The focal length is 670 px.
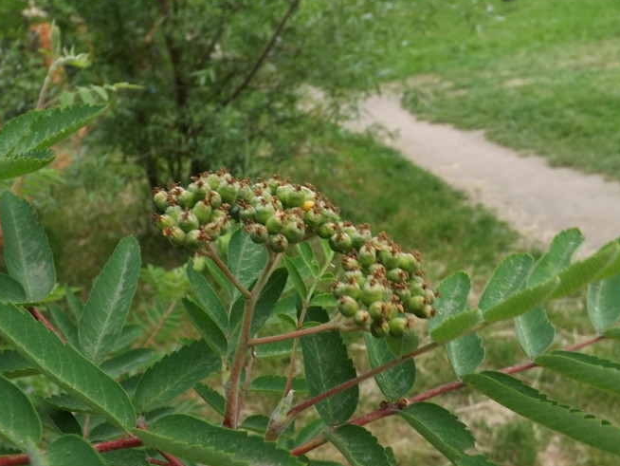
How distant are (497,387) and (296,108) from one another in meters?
3.78

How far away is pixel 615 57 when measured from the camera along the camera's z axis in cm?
913

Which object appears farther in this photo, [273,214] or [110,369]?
[110,369]

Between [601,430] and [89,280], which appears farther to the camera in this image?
[89,280]

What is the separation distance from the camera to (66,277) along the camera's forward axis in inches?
161

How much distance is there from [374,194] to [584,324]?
2.17m

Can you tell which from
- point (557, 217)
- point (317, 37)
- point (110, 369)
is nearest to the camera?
point (110, 369)

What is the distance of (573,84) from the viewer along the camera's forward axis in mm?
8031

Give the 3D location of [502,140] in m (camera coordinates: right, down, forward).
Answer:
(1.90, -0.91, 6.68)

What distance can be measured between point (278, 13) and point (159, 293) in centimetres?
272

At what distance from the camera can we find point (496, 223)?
4.90m

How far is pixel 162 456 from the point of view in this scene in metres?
0.64

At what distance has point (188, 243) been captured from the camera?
62 centimetres

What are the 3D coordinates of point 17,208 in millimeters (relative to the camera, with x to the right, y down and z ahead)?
(-339, -29, 773)

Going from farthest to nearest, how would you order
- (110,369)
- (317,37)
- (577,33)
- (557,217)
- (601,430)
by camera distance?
(577,33), (557,217), (317,37), (110,369), (601,430)

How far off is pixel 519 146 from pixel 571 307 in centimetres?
305

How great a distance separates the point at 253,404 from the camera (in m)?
3.02

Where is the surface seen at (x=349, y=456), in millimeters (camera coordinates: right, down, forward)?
(36, 204, 620)

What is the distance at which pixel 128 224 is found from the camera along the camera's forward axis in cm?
472

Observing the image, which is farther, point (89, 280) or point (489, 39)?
point (489, 39)

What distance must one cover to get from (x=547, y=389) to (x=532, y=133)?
414 cm

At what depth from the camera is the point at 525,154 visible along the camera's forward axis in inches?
247

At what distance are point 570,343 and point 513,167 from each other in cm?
310
